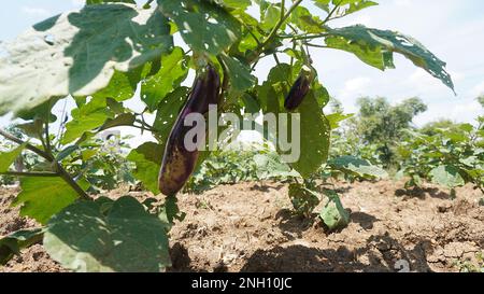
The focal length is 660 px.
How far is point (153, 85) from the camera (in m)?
1.098
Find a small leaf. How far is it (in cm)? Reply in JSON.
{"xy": [108, 237], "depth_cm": 79.9}
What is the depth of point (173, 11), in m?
0.826
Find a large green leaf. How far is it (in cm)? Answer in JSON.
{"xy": [385, 47], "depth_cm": 91.0}
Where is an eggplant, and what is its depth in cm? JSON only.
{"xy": [175, 140], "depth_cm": 93.3}
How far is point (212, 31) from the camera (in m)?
0.830
